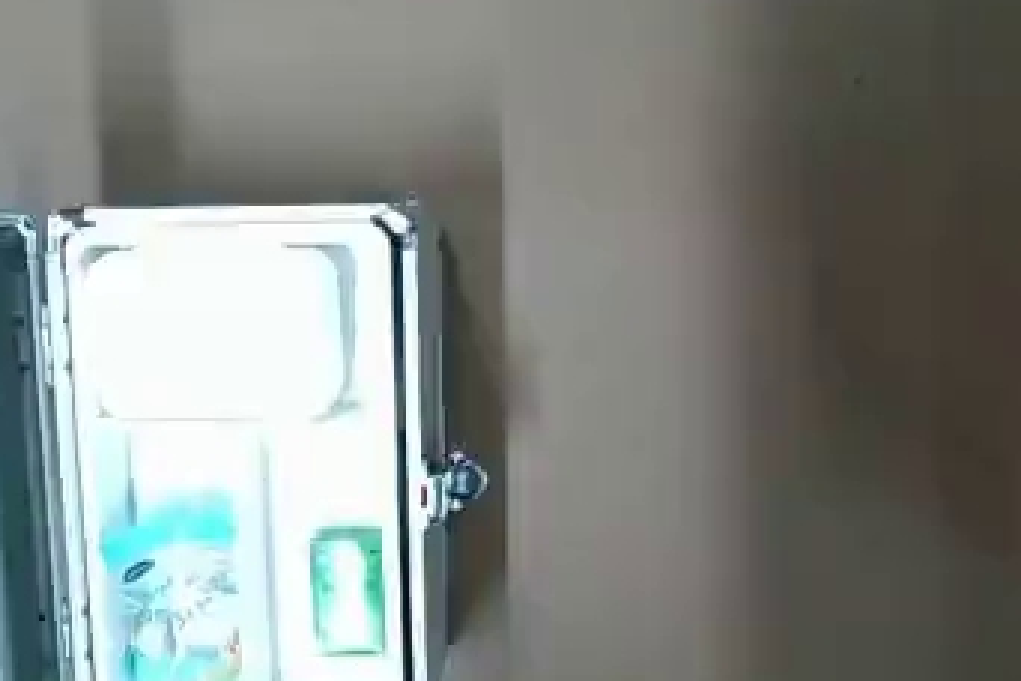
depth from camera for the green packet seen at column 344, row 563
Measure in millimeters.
Roughly 535mm from the viewpoint.
